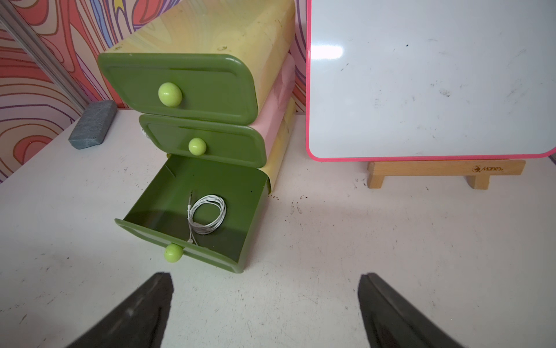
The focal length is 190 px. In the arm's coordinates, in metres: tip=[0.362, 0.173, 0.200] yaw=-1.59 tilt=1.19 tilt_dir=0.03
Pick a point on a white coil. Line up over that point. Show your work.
White coil: at (223, 211)
Spot straight below the gripper: (284, 328)
Gap right in the image ≈ -0.097 m
Gap up in the image ≈ 0.147 m
Image right, in the arm's axes = (cos(yaw), sin(yaw)) = (cos(-1.59), sin(-1.59)) = (-0.019, -1.000)
Image up, in the arm's axes = (-sin(yaw), cos(yaw)) = (1.000, -0.019)
Move = gap right × image right + gap up × image up = -0.097 × (-0.019, -1.000) + 0.147 × (1.000, -0.019) = (0.149, 0.094) m
Goal = tip + move = (0.362, 0.173) + (0.149, 0.094) = (0.511, 0.267) m
Distance to move = √(0.149² + 0.094²) = 0.176 m
Lined up already (within 0.02 m)? 0.176 ≥ 0.02, so no
